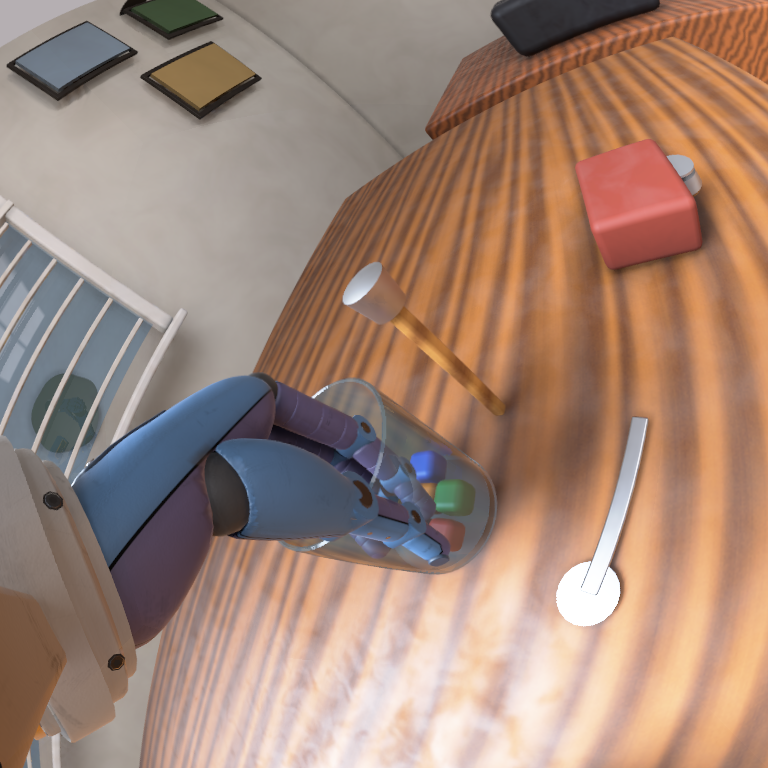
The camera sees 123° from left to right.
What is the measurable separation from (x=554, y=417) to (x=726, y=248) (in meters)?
0.201

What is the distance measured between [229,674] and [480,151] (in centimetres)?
88.9

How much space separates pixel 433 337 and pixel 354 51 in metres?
2.455

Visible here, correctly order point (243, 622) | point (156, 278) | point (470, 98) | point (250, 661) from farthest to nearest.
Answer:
point (156, 278) > point (470, 98) > point (243, 622) > point (250, 661)

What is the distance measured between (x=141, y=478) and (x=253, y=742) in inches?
16.37

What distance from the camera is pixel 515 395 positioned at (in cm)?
26.1

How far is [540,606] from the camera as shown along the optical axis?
16.8 centimetres

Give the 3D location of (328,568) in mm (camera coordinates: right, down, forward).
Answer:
(-52, 174, 302)

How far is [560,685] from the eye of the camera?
0.131m

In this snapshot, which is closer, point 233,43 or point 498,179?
point 498,179

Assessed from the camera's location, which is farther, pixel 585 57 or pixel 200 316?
pixel 200 316

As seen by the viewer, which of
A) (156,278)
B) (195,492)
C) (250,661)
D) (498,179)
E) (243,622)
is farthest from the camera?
(156,278)

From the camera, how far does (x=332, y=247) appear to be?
31.27 inches

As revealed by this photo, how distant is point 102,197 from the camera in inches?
35.01

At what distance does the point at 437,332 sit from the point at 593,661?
1.045 feet

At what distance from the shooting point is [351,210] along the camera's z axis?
0.869 meters

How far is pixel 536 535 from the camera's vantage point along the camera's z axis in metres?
0.196

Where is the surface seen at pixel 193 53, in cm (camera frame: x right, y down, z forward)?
(-94.5, -163.9, 103.5)

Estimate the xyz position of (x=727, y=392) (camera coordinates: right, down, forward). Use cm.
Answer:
(20.6, 0.5, 14.3)

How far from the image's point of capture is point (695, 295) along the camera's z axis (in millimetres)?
180

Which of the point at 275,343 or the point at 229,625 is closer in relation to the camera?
the point at 229,625

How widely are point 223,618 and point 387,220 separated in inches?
28.40

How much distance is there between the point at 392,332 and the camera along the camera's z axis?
1.394 feet
